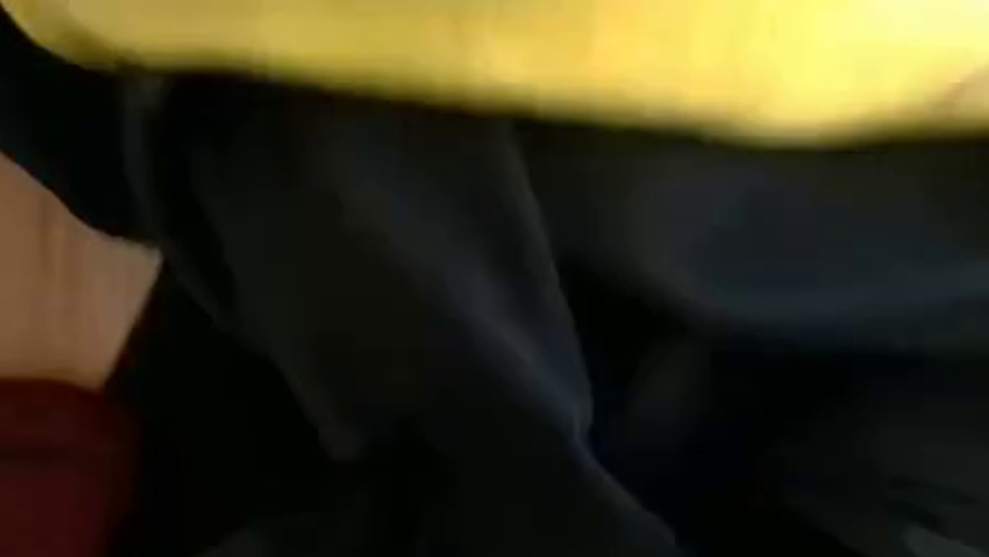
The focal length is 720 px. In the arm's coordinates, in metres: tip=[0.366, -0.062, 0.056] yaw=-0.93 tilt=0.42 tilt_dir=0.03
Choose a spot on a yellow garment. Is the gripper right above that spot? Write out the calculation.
Yellow garment: pixel (791, 41)
Where the gripper would land: (564, 465)
Gap right in the image ≈ 0.024 m
Gap up in the image ≈ 0.059 m
Image right, in the arm's axes = (cos(yaw), sin(yaw)) = (cos(-0.93), sin(-0.93)) = (0.598, -0.802)
Image up, in the arm's axes = (-sin(yaw), cos(yaw)) = (0.802, 0.598)
Move = gap right × image right + gap up × image up = 0.024 × (0.598, -0.802) + 0.059 × (0.802, 0.598) = (0.062, 0.016) m
New position = tip + move = (0.366, -0.062) + (0.062, 0.016) = (0.428, -0.046) m
Distance to move = √(0.062² + 0.016²) = 0.064 m
Lined up (within 0.02 m)? 0.064 ≥ 0.02, so no
